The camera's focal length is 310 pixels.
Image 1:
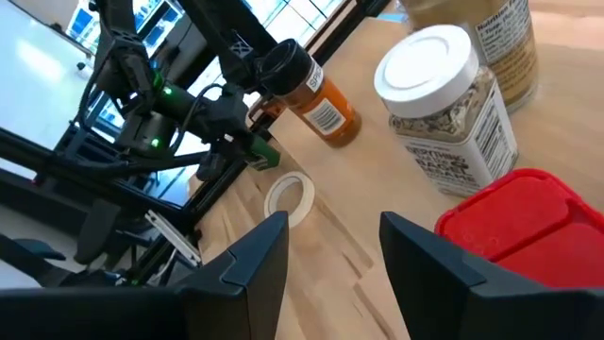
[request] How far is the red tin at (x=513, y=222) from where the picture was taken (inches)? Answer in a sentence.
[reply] Its depth is about 4.2 inches.
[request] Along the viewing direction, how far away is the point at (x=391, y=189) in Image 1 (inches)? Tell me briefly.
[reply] Roughly 9.6 inches.
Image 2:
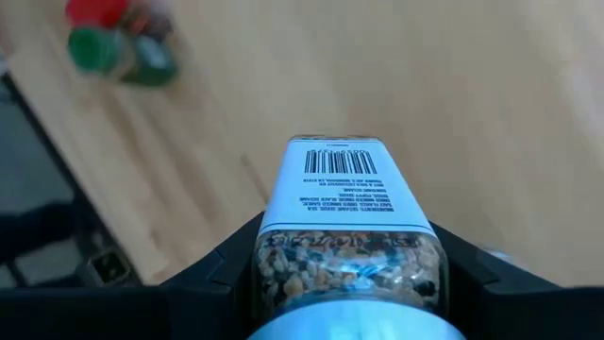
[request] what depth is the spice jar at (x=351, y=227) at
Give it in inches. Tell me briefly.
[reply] 2.8 inches.
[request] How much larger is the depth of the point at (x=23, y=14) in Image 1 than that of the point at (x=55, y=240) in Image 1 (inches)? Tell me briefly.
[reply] Just about 15.2 inches.
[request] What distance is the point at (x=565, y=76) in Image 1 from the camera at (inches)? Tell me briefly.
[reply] 7.9 inches from the camera.
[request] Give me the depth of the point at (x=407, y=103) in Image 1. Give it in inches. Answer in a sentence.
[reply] The camera is 5.3 inches from the point at (x=407, y=103) in Image 1.
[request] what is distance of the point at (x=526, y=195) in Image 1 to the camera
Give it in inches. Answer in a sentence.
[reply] That's 4.3 inches.
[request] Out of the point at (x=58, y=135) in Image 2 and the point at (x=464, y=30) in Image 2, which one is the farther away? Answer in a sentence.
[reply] The point at (x=58, y=135) in Image 2 is further away.
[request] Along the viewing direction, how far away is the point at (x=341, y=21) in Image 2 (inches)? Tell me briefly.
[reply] About 7.7 inches from the camera.
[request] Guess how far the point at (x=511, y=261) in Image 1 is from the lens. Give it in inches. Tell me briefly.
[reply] Roughly 4.0 inches.
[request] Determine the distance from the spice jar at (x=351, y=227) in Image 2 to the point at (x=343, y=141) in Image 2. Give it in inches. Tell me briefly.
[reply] approx 2.4 inches
